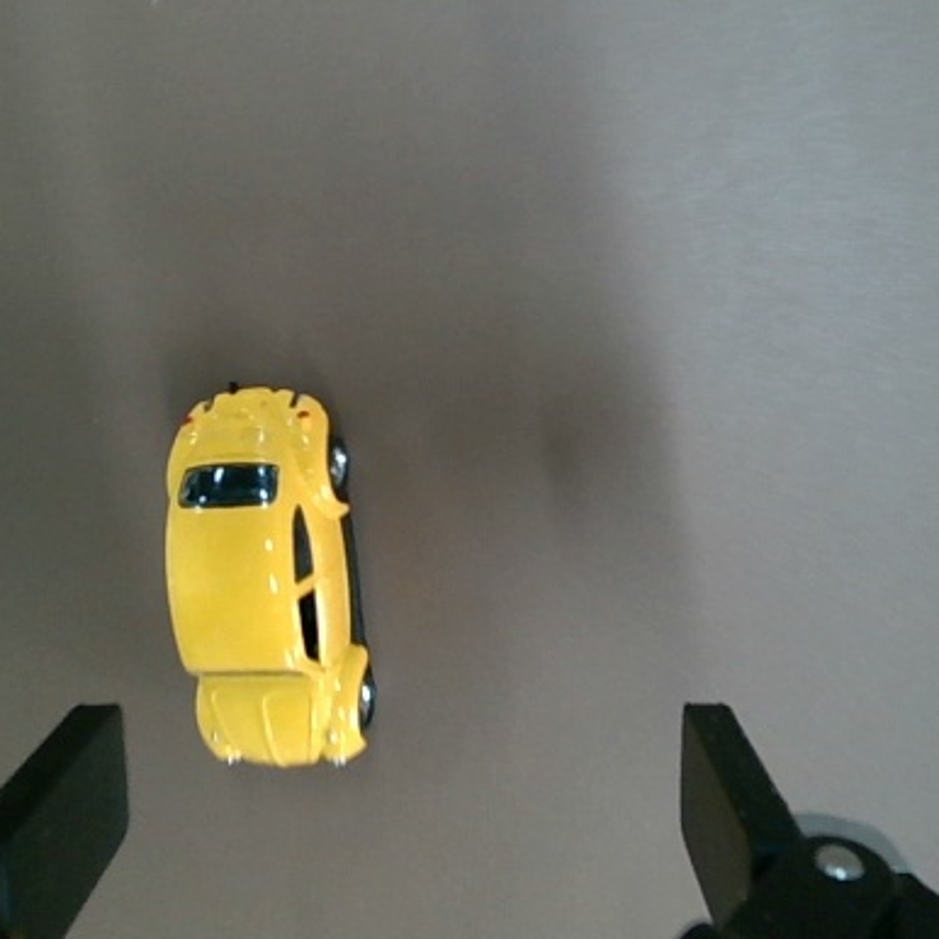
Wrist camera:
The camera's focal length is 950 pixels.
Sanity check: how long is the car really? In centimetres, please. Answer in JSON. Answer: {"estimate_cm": 10.3}
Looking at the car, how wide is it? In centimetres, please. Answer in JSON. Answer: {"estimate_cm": 4.9}
